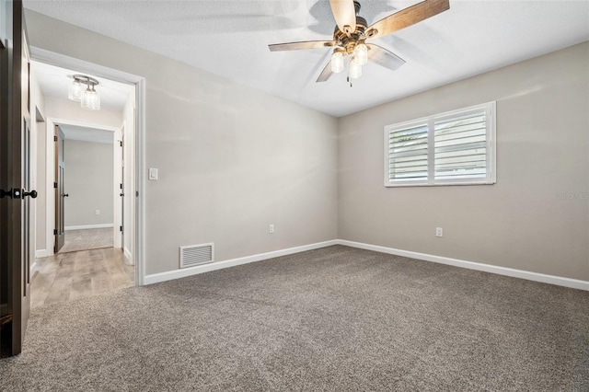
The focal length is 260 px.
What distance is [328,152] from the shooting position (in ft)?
15.1

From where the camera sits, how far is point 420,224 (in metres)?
3.64

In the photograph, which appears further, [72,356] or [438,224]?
[438,224]

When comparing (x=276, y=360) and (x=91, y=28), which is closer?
(x=276, y=360)

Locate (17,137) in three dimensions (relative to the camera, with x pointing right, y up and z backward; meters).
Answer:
(-1.51, 0.32, -1.41)

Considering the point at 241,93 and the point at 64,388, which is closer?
the point at 64,388

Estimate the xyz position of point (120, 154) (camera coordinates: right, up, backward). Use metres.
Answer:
(-2.96, 0.71, -4.38)

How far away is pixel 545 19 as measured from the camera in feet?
6.95

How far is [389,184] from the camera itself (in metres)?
3.96

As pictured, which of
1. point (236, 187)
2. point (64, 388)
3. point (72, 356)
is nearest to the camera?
point (64, 388)

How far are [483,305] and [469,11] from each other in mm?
2338

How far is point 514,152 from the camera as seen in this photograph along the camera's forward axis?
2.83 meters

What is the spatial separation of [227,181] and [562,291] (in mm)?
3599

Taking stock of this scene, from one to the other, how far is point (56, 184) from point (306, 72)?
4.08m

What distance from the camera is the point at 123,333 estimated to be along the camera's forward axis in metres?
1.67

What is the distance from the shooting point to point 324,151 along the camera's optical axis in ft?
14.9

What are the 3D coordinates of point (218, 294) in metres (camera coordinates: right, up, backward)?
(-0.69, -0.89, -2.35)

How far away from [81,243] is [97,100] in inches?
122

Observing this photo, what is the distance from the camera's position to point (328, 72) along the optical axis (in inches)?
95.4

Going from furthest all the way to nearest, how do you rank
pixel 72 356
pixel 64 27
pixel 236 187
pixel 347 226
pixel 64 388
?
pixel 347 226
pixel 236 187
pixel 64 27
pixel 72 356
pixel 64 388

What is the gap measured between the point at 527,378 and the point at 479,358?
198 millimetres

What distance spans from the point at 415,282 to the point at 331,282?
33.8 inches

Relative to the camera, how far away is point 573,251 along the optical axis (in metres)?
2.50
